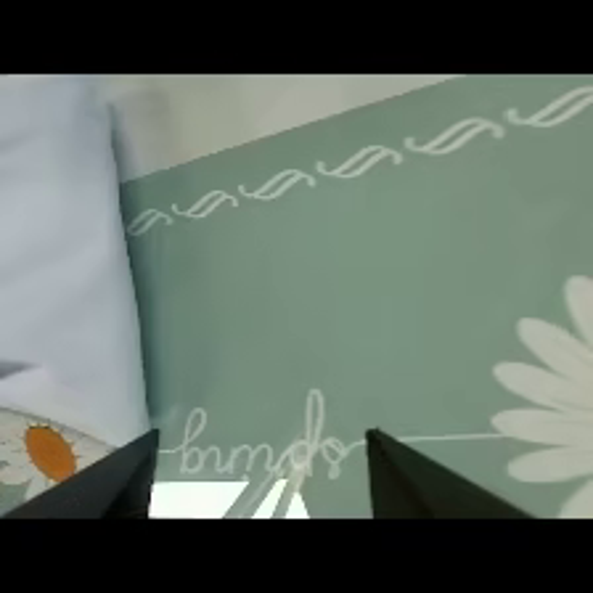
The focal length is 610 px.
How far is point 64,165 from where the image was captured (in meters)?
0.286

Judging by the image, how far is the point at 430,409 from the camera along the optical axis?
25.2 cm

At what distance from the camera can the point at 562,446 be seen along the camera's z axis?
0.766 feet

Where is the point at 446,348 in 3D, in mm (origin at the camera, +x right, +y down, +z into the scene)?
(75, 7, 242)

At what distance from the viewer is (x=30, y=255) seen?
0.313m

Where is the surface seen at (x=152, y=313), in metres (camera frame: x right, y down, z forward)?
(-0.051, -0.008, 0.297)

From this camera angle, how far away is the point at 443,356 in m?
0.243

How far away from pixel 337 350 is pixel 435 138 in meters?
0.094

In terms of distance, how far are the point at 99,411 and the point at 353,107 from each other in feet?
0.669

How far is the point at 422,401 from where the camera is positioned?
0.829 ft

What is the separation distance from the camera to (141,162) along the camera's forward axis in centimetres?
27.1

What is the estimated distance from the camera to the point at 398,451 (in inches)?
6.89

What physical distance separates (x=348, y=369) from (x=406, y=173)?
0.280 ft

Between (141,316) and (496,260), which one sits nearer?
(496,260)

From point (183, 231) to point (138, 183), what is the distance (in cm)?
3.0

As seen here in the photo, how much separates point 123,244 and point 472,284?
160 mm

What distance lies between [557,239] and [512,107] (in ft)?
0.158

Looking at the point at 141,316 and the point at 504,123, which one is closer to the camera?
the point at 504,123

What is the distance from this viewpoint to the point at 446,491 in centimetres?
14.7

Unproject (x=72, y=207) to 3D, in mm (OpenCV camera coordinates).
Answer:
(-89, -59, 293)
